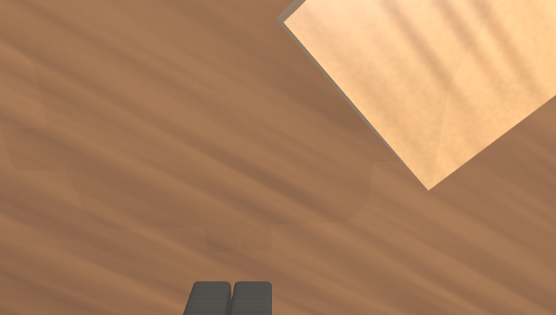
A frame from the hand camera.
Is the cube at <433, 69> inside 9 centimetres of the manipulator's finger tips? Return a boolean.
true
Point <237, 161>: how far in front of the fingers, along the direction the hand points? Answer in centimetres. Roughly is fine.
about 2 centimetres
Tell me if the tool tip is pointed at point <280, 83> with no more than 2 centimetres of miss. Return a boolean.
false
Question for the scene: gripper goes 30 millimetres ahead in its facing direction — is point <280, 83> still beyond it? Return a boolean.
false
